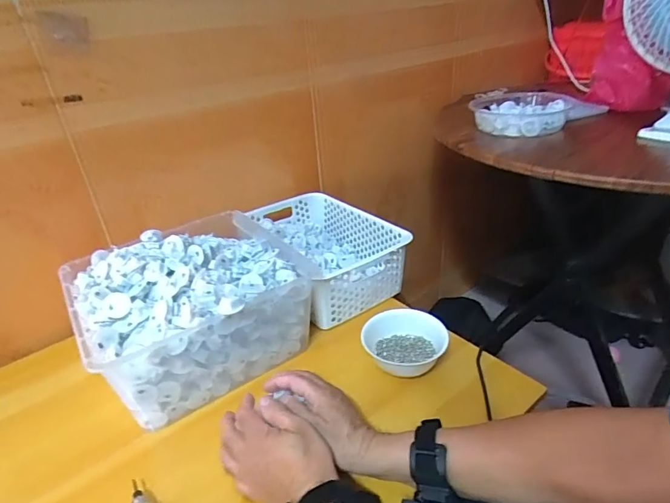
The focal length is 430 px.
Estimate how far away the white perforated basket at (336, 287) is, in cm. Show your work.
Opposite edges: (305, 193), (375, 306)
Real size ≈ 25.1 cm
Size in pixels = √((375 - 305)² + (306 - 193)²) = 133 px
Depth = focal length · real size / size in pixels = 430 · 25.1 / 133 = 81.2 cm
